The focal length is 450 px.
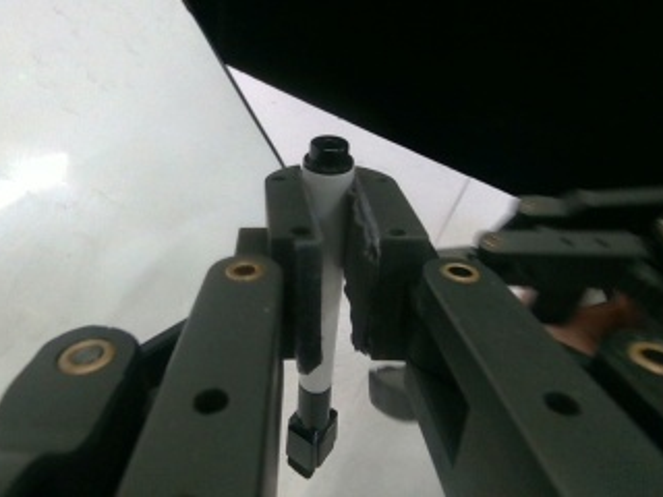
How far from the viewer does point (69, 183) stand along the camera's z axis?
0.588 feet

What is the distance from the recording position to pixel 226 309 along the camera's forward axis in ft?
0.23

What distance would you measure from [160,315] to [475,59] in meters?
0.74

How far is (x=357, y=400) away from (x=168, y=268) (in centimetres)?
12.2

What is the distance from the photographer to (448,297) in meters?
0.07

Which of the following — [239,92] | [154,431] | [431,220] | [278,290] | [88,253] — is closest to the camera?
[154,431]

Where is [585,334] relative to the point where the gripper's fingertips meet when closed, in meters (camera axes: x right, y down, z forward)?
(0.097, 0.036, 0.064)

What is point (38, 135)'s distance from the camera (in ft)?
0.57

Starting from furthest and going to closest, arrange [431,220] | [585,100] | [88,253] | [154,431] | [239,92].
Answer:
[585,100] > [431,220] > [239,92] > [88,253] > [154,431]

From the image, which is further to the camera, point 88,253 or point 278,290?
point 88,253

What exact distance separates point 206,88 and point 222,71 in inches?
0.86

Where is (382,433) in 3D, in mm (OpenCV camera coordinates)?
(26, 96, 236)

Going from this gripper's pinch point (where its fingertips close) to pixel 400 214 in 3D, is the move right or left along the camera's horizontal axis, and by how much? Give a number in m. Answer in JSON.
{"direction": "right", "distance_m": 0.018}

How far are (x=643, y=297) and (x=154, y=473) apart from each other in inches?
6.06

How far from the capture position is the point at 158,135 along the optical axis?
0.22 metres

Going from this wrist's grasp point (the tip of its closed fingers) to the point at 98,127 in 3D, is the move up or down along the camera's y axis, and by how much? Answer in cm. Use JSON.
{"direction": "up", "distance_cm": 5.0}

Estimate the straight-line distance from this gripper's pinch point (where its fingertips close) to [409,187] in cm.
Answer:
32.0

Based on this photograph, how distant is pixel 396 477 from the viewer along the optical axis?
0.727ft

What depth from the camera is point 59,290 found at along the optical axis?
0.546 feet

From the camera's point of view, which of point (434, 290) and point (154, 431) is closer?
point (154, 431)

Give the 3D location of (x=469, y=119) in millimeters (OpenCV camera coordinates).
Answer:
(247, -234, 834)

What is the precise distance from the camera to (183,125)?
0.23 meters

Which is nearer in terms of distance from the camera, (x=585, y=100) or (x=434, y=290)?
(x=434, y=290)

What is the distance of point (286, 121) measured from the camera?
0.44m

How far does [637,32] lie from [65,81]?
0.76 m

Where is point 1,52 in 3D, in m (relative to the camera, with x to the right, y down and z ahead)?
(-0.133, -0.079, 0.169)
